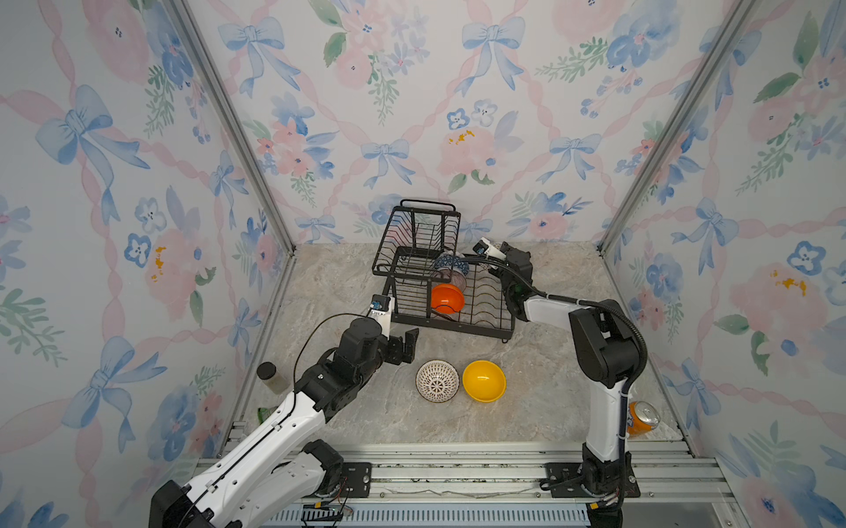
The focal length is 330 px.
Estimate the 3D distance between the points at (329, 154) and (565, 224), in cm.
83.9
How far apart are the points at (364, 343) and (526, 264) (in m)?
0.434
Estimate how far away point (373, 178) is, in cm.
105.1
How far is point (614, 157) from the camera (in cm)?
100.0
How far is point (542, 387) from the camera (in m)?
0.900
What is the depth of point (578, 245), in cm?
124.0
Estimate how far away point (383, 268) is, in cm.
83.1
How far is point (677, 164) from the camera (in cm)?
91.6
